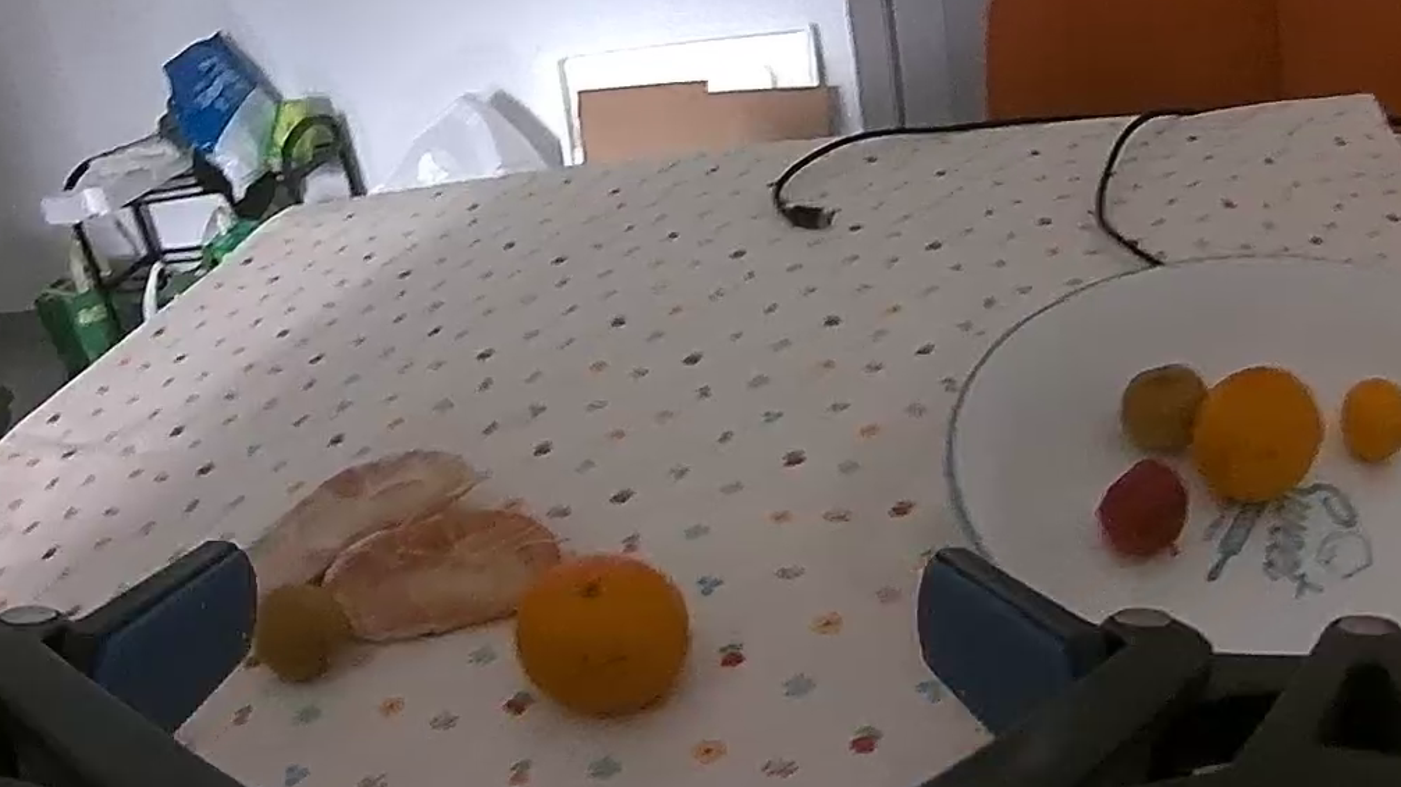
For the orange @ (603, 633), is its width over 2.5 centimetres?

Yes

